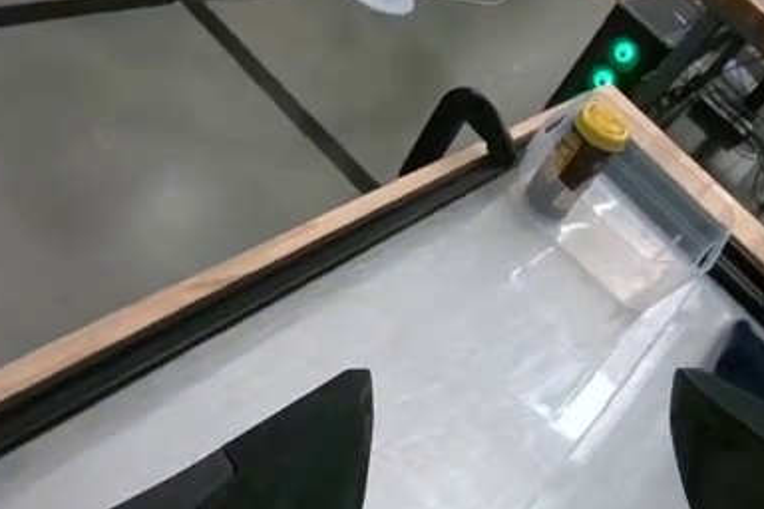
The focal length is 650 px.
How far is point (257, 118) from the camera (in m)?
1.73
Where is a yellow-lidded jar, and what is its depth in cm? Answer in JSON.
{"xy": [595, 138], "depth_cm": 55.2}
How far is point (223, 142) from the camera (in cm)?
163.1
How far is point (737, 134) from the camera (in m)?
2.53
